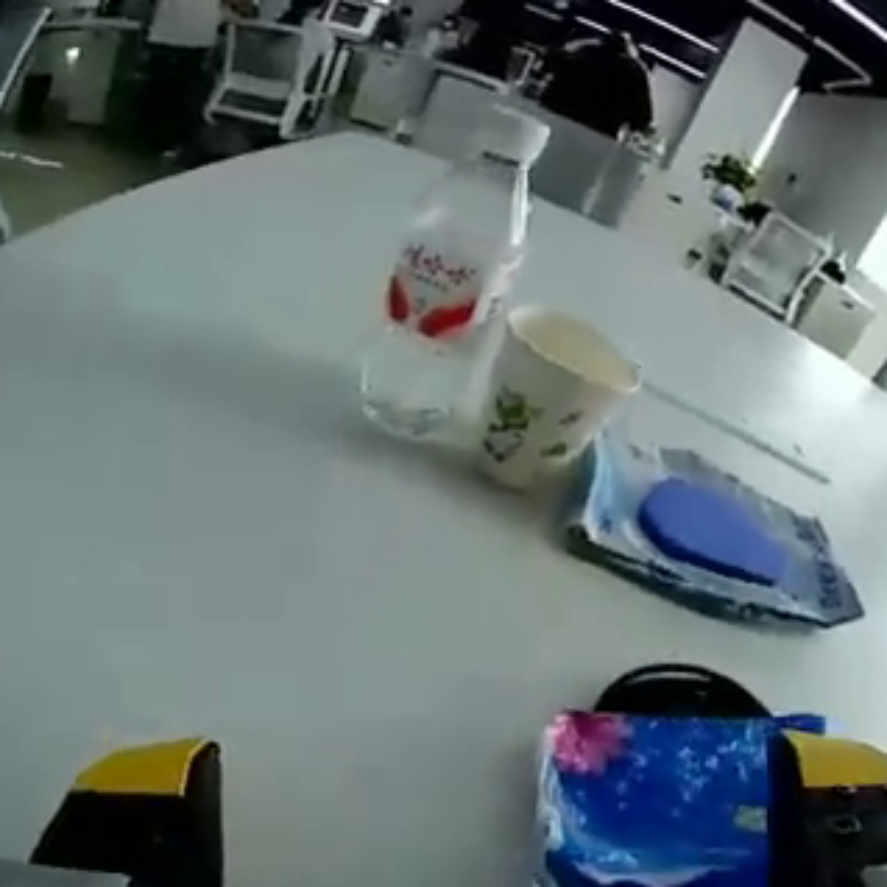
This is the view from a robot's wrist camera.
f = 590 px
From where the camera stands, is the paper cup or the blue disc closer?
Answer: paper cup
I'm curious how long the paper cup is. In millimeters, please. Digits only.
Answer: 93
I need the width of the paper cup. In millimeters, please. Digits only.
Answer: 61
